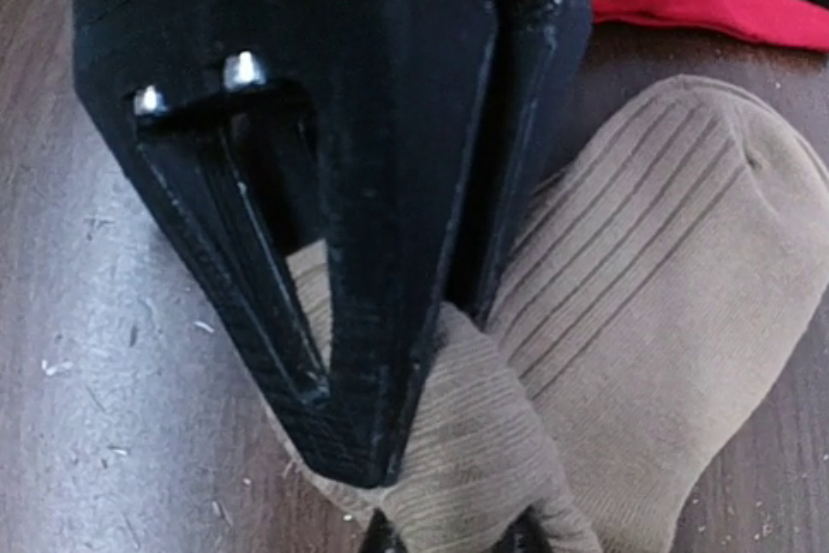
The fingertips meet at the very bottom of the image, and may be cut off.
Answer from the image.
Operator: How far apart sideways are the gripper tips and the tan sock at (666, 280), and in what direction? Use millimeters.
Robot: Right: 50 millimeters
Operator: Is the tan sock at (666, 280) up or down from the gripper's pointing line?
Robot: Up
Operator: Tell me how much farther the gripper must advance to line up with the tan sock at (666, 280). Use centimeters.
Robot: 5.2 centimeters
